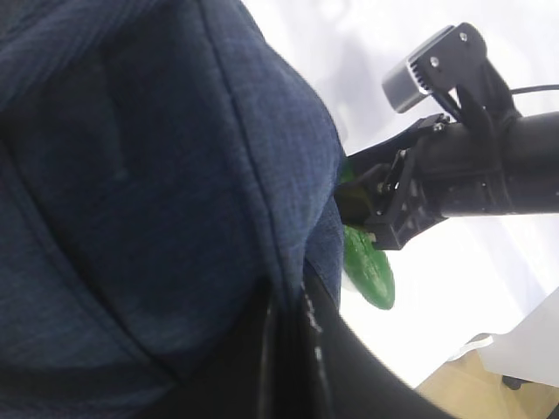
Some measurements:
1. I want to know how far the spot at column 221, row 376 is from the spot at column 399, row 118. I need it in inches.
15 in
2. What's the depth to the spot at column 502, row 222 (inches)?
19 in
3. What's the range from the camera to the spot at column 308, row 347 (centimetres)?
8 cm
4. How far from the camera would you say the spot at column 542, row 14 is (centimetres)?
55 cm
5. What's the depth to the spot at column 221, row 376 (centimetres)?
7 cm
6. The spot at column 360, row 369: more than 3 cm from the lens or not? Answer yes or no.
Yes
